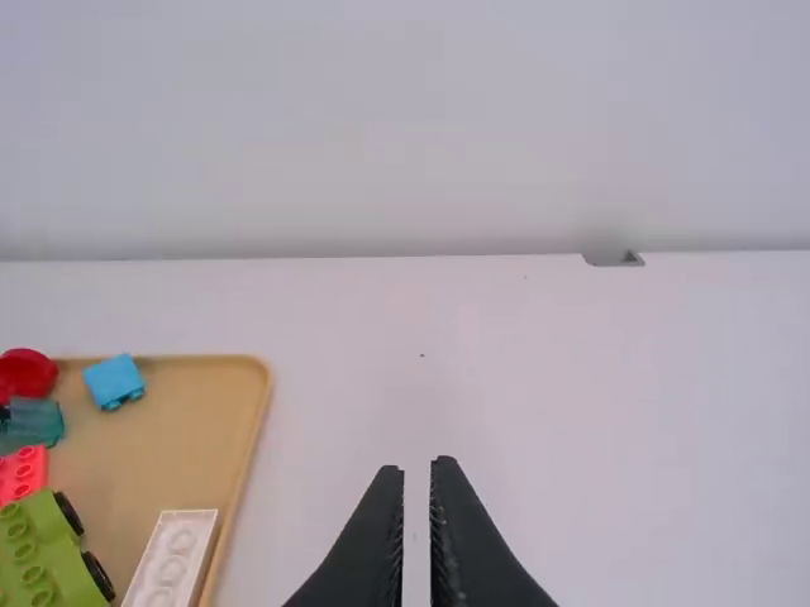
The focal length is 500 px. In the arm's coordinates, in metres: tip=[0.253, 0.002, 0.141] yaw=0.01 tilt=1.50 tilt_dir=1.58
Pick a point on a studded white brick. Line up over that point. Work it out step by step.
Studded white brick: pixel (172, 557)
Spot straight below the gripper: below the image
Gap right in the image ≈ -0.128 m
Gap up in the image ≈ 0.090 m
Image right, in the arm's axes = (cos(yaw), sin(yaw)) = (cos(0.01), sin(0.01)) = (1.000, 0.010)
Image up, in the arm's axes = (-sin(yaw), cos(yaw)) = (-0.010, 1.000)
Move = gap right × image right + gap up × image up = -0.128 × (1.000, 0.010) + 0.090 × (-0.010, 1.000) = (-0.129, 0.089) m
New position = tip + move = (0.253, 0.002) + (-0.129, 0.089) = (0.124, 0.091) m
Length of the move = √((-0.129)² + 0.089²) = 0.157 m
Lined up before the move (within 0.02 m)? 0.157 ≥ 0.02, so no
